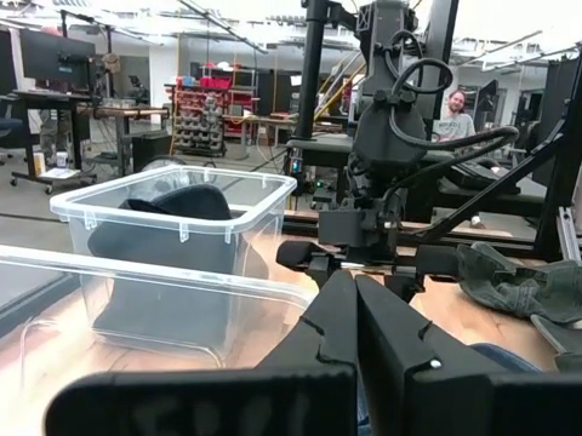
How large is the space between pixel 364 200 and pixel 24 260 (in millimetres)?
264

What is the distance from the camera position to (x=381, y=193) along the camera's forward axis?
0.365 meters

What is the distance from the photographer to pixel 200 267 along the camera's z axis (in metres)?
0.391

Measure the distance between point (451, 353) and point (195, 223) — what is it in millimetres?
327

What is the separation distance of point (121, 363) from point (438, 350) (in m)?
0.365

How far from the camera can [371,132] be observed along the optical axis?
0.341 metres

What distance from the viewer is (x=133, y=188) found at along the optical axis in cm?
49.2

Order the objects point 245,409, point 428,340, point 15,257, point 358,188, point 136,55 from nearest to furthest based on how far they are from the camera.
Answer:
point 245,409 → point 428,340 → point 15,257 → point 358,188 → point 136,55

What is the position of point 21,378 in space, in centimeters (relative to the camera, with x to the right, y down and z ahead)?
(-22.3, 13.4, 34.1)

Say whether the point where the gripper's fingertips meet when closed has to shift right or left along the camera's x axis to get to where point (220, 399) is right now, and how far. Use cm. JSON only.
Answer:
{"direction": "left", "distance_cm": 2.5}

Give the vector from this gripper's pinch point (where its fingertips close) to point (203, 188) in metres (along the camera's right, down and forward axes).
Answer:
(-0.113, -0.052, 0.327)

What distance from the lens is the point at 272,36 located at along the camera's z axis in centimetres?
477.3

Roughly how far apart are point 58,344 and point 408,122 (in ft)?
1.247

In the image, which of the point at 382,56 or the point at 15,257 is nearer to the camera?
the point at 15,257

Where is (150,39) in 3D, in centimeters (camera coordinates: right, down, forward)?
(-169.5, -218.0, 492.9)

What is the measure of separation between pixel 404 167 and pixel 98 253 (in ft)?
1.038

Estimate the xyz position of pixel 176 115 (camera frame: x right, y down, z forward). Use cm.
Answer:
(-131.8, -118.9, 468.0)

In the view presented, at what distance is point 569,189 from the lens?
69.3 centimetres

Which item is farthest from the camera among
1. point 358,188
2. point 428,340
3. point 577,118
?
point 577,118

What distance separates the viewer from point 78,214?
1.290 ft

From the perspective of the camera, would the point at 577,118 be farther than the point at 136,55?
No

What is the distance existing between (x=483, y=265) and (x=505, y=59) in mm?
4610

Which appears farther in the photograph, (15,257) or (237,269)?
(237,269)

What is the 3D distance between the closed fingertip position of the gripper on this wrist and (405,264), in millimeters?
284

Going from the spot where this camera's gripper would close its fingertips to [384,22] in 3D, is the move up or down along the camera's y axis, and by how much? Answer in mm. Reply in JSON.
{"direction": "up", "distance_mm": 246}

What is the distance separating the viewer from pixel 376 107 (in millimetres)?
337

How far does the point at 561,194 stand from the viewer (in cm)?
70.1
